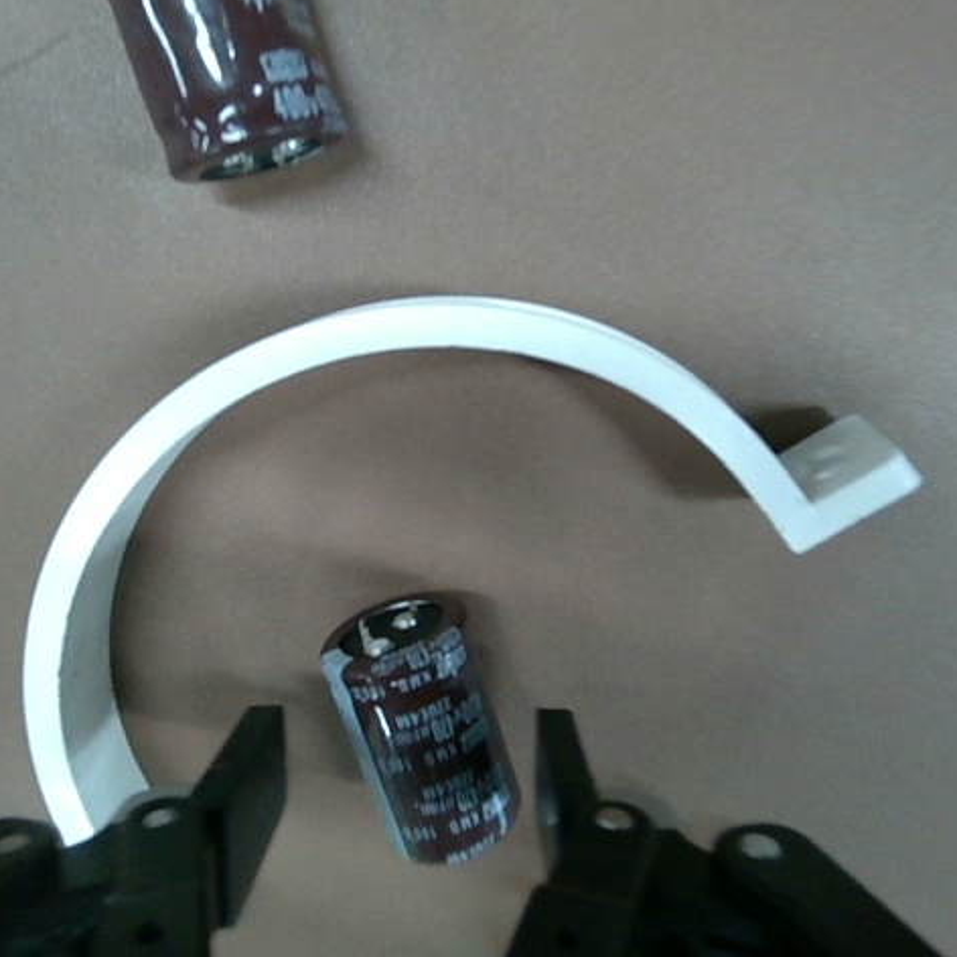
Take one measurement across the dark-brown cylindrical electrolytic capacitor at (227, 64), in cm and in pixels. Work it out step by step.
True size ≈ 2.8 cm
Edges: (143, 91), (315, 37)
Size in pixels = √((315 - 143)² + (91 - 37)²) = 180 px
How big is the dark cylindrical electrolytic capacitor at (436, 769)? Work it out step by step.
True size ≈ 5.2 cm
Edges: (382, 606), (466, 858)
Size in pixels = √((466 - 382)² + (858 - 606)²) = 266 px
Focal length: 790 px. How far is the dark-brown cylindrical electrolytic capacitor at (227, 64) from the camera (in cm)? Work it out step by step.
Distance = focal length · true size / size in pixels = 790 · 2.8 / 180 = 12.3 cm
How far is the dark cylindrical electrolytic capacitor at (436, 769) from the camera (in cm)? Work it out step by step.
Distance = focal length · true size / size in pixels = 790 · 5.2 / 266 = 15.4 cm
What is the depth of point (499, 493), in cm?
16.2
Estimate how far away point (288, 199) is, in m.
0.146
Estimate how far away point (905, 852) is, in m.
0.190
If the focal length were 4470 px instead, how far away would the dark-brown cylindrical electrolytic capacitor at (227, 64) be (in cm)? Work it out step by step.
Distance = focal length · true size / size in pixels = 4470 · 2.8 / 180 = 69.5 cm
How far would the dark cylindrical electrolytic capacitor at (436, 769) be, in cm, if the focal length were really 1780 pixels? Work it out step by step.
Distance = focal length · true size / size in pixels = 1780 · 5.2 / 266 = 34.8 cm
